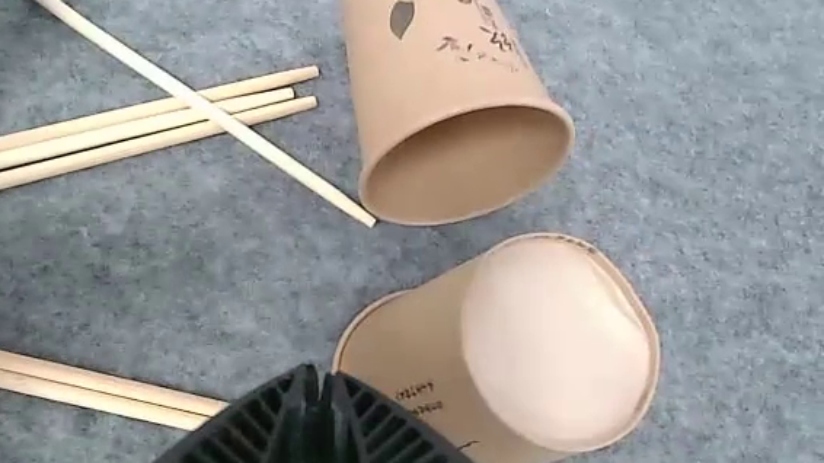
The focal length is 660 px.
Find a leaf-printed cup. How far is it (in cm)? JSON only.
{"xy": [453, 79], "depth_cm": 20.0}
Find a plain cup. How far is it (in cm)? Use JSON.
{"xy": [519, 372], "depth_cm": 15.2}
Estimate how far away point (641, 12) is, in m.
0.321
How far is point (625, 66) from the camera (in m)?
0.307
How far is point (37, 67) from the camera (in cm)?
24.0
